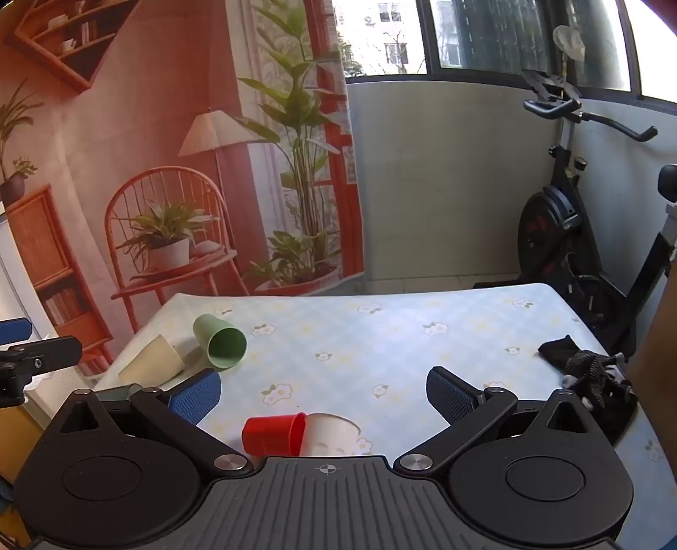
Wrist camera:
Query: Point column 172, row 54 — depth? Report lengths in inches. Leave out the unit.
Result: 25.1
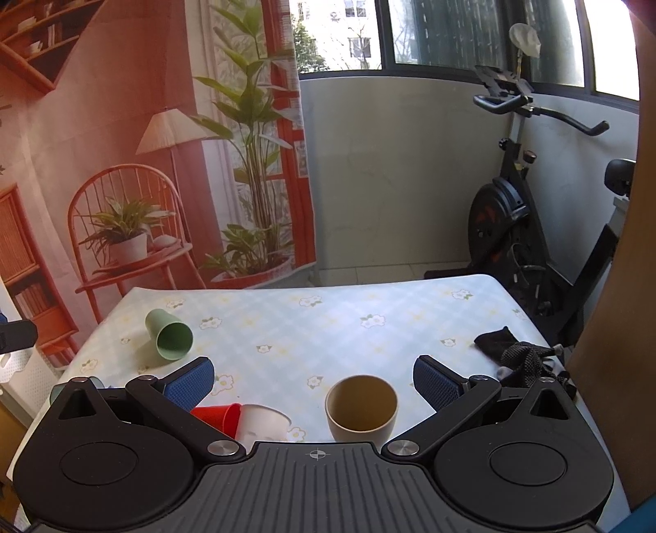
Query: Point column 208, row 378 — depth? Report lengths in inches. Leave out the unit.
Result: 4.8
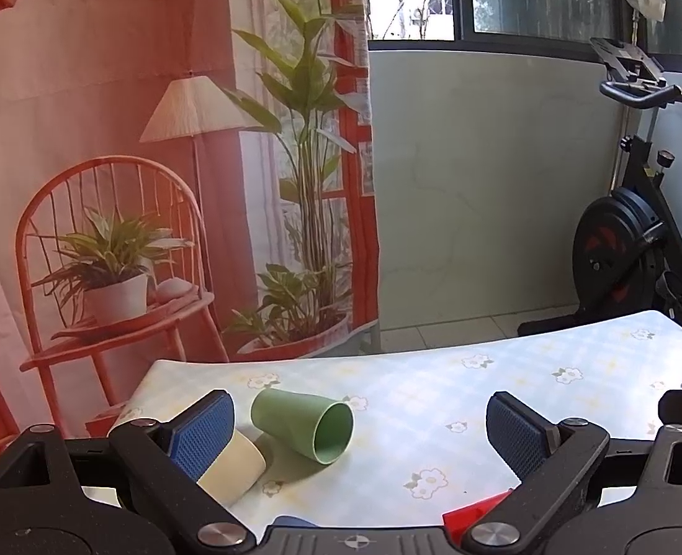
Query: Point column 646, row 415 — depth? Report lengths in inches. Leave out the unit.
Result: 18.5
